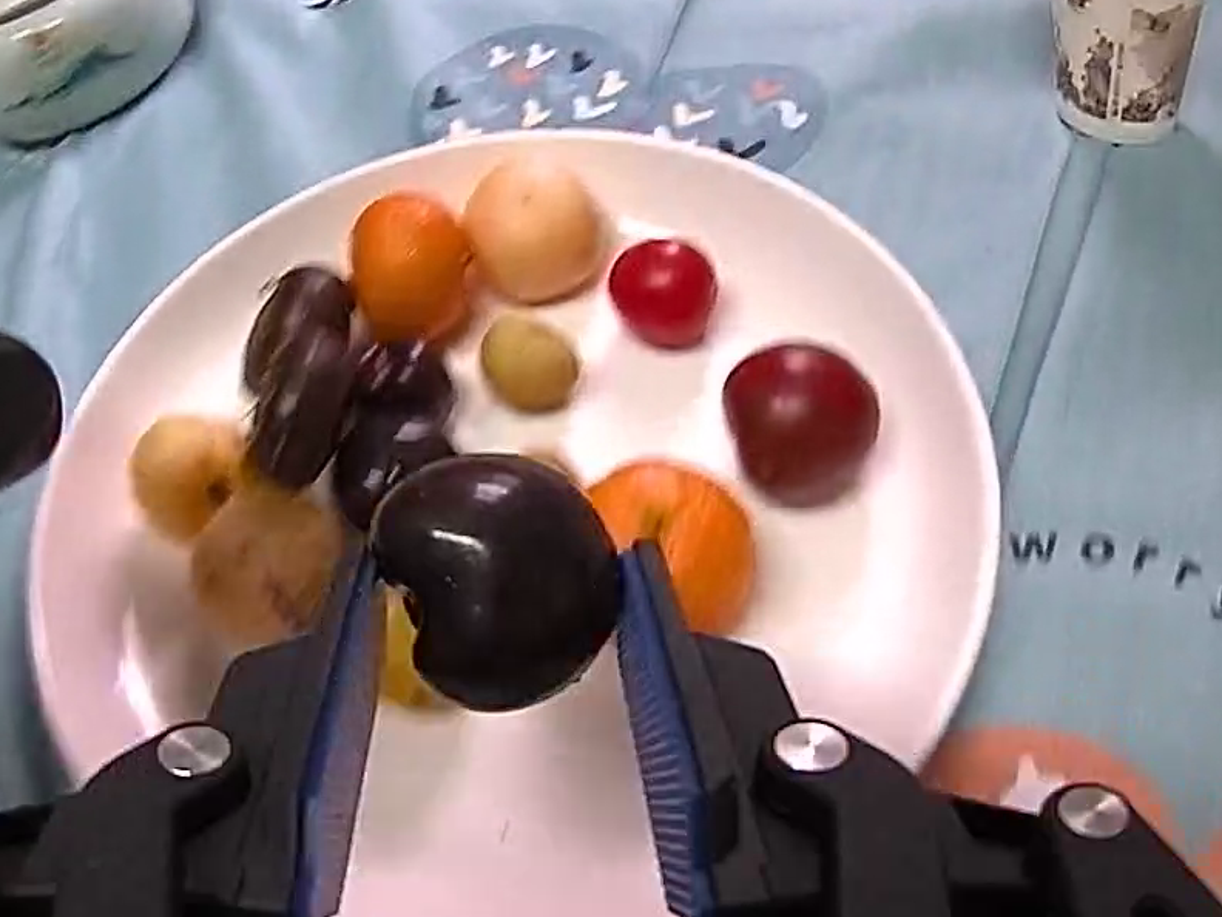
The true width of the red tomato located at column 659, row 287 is 0.032 m.
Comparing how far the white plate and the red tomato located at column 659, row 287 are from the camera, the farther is the red tomato.
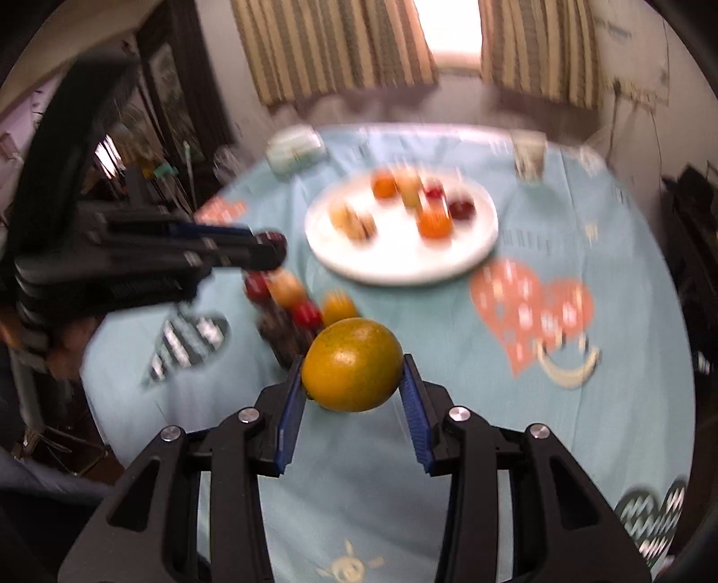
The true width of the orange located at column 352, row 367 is 0.036 m.
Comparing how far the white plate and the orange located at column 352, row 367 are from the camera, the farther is the white plate.
